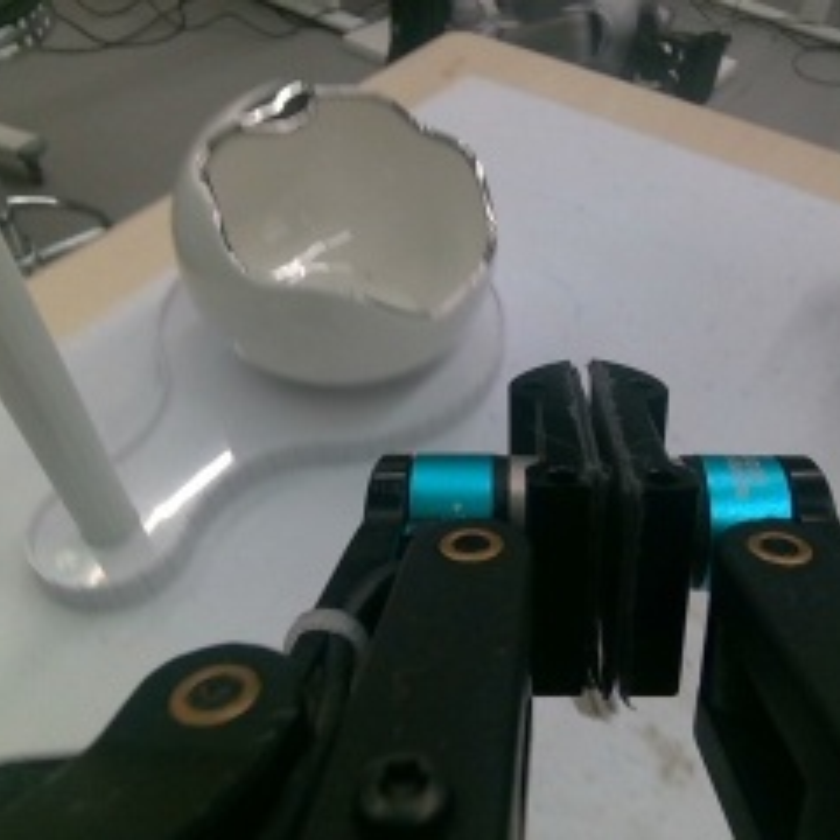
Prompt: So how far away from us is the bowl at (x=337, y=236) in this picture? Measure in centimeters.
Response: ~36.2 cm.

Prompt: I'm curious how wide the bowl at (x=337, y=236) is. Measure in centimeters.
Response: ~12.6 cm.

